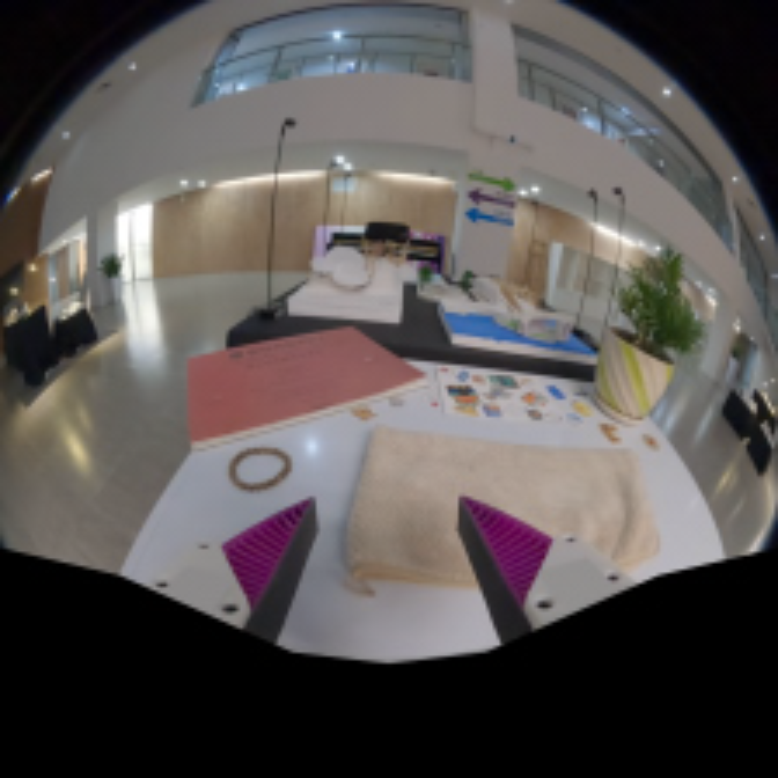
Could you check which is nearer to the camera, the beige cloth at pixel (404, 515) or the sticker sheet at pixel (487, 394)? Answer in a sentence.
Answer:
The beige cloth is the nearer one.
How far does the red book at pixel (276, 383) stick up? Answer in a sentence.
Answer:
It stands 1.6 cm high.
